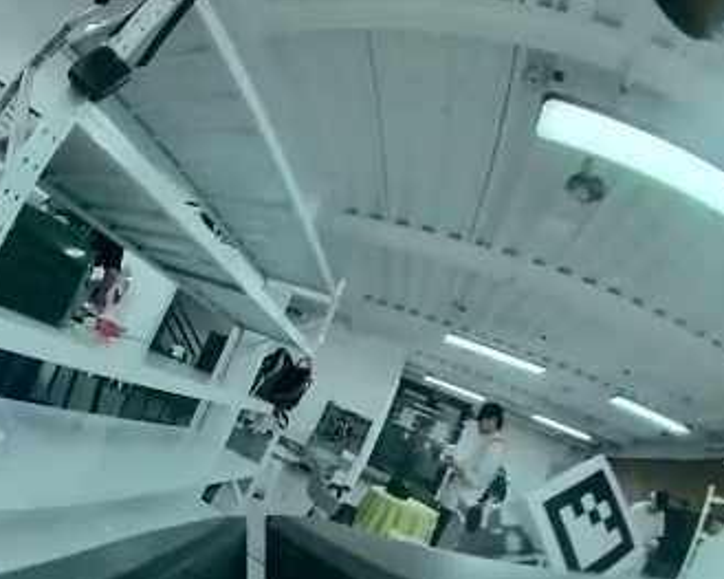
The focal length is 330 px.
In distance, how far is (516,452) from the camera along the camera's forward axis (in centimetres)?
579.0

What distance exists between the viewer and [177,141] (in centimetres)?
118.9

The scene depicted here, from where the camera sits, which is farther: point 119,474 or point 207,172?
point 207,172

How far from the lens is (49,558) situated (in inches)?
22.09

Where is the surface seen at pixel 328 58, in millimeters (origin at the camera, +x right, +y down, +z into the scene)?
(-113, -1348, 1821)

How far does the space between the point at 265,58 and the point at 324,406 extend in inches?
189.40

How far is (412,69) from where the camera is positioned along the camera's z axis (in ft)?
5.839

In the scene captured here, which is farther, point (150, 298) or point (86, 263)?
point (150, 298)

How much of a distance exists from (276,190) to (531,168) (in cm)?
165.1

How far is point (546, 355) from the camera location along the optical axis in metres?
4.427

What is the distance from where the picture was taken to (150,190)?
2.071 ft

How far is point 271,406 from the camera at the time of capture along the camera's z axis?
169.1cm

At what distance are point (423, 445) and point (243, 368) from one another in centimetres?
468.5

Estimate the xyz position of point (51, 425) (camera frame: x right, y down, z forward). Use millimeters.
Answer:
(-1061, 457, 753)

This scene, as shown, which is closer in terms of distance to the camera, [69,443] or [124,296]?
[69,443]

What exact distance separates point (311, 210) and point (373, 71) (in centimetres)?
119.7

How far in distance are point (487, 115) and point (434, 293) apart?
8.189 ft

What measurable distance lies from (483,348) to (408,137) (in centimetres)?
265.1

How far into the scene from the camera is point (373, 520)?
6.830 feet

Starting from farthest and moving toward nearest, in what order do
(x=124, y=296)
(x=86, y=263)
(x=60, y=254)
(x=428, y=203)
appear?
(x=124, y=296) > (x=428, y=203) > (x=86, y=263) > (x=60, y=254)

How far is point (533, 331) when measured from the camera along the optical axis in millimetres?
4016

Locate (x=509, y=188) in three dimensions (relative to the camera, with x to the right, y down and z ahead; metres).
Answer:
(1.017, -0.694, 2.341)

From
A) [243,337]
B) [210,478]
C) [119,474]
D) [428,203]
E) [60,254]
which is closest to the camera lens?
[60,254]
